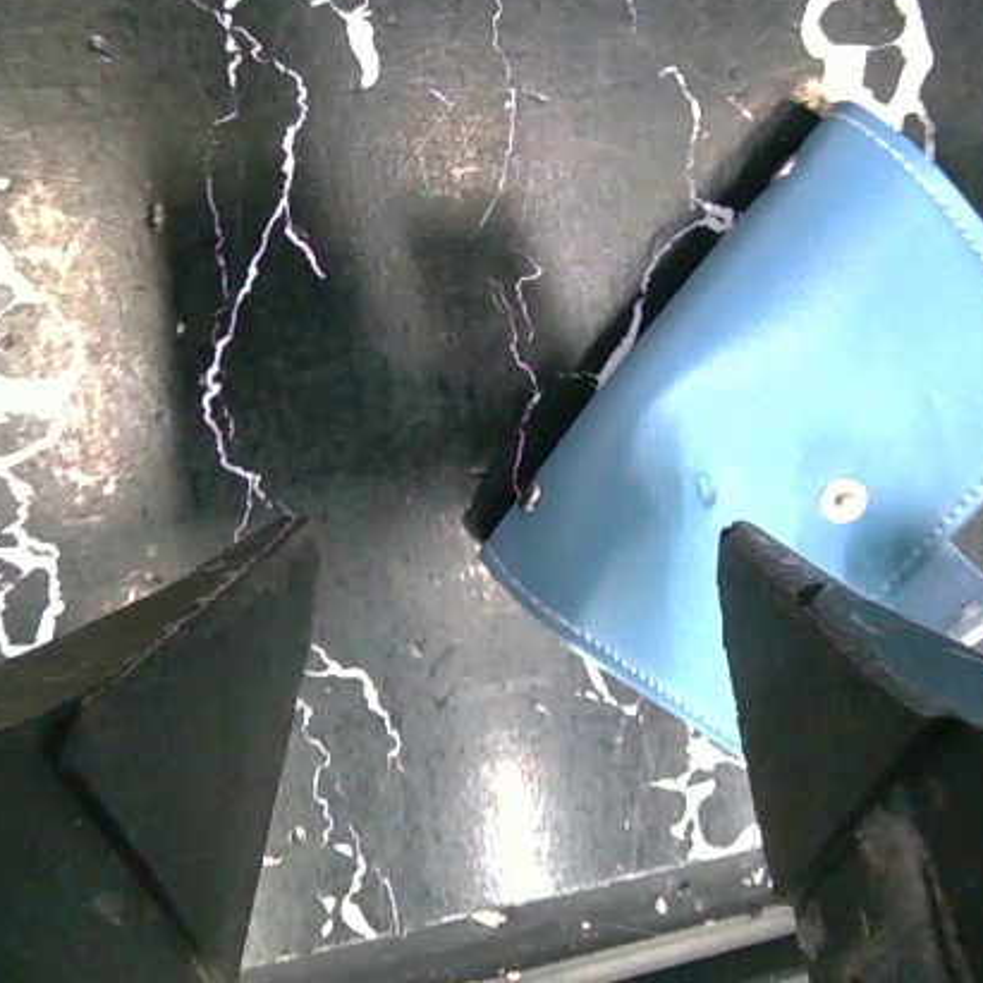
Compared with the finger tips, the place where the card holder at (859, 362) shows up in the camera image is higher.
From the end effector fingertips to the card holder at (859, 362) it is 70 millimetres.
